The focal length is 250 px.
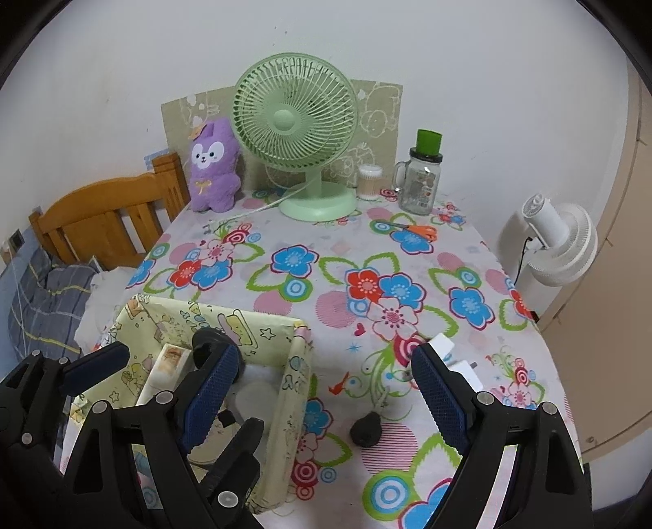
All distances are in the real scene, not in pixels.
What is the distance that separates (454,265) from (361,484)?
1.203ft

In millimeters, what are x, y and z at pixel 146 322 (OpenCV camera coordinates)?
(-200, 49, 227)

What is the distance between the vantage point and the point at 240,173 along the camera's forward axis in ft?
1.928

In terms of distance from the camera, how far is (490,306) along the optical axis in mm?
330

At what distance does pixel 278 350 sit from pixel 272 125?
326 millimetres

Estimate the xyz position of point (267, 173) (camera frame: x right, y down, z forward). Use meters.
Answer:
(-0.146, -0.268, 0.592)

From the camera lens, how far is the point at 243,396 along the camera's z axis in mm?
219

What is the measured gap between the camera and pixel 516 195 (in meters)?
0.608

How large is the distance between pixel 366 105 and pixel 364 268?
1.314 ft

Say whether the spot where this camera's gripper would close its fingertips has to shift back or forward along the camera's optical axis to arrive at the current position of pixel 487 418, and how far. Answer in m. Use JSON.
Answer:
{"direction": "back", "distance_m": 0.072}

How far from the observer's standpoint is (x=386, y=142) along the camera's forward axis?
0.542 meters

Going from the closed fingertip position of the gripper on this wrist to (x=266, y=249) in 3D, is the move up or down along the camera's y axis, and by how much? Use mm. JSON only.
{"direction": "up", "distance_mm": 88}

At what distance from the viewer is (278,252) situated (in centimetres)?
42.6

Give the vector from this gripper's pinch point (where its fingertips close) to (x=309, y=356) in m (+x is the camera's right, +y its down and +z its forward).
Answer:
(-0.014, 0.031, 0.083)

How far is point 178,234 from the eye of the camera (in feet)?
1.566

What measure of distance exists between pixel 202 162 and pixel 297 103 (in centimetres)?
28.8

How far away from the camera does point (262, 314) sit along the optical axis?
20.6 centimetres

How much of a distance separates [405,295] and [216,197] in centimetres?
44.7

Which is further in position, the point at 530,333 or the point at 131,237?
the point at 131,237

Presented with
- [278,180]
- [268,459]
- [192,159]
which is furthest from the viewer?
[278,180]

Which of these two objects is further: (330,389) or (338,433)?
(330,389)

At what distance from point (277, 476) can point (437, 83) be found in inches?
28.69

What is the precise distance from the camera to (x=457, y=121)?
1.585 feet

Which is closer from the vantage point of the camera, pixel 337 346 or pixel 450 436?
pixel 450 436

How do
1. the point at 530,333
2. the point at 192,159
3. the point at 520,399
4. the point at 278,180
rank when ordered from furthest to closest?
the point at 278,180, the point at 192,159, the point at 530,333, the point at 520,399

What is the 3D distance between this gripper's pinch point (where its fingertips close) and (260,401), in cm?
13.3

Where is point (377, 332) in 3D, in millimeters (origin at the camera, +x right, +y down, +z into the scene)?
(67, 68, 306)
